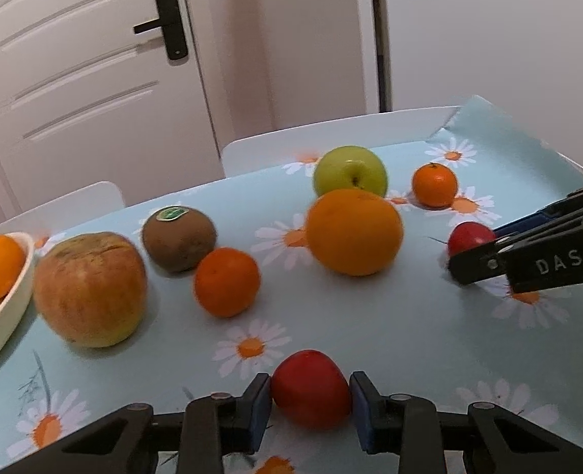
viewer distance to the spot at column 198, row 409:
9 cm.
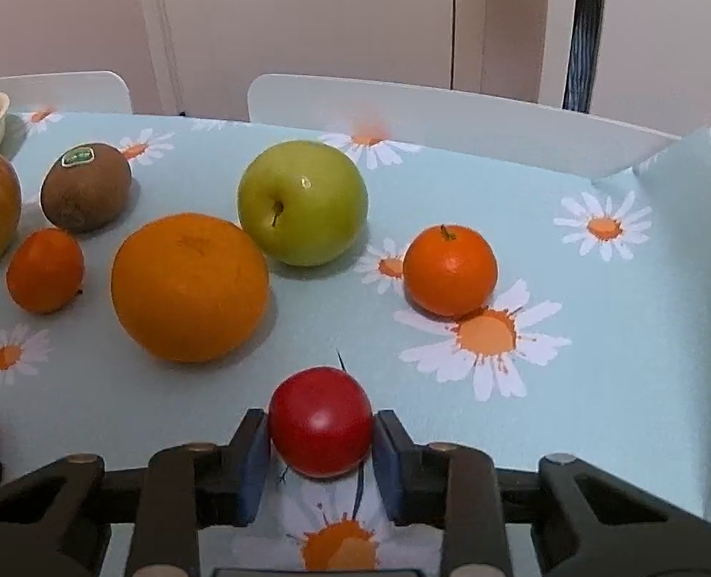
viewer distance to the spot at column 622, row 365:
19 cm.
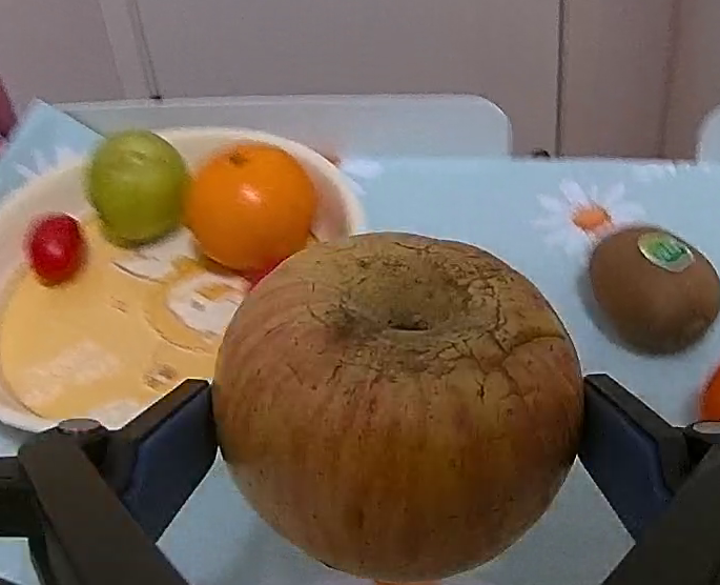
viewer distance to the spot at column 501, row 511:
12 cm.
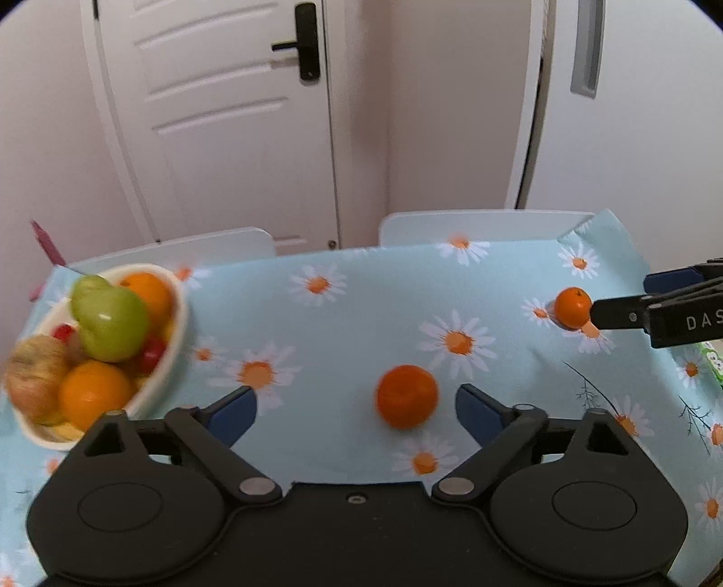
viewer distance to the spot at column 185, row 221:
119 cm.
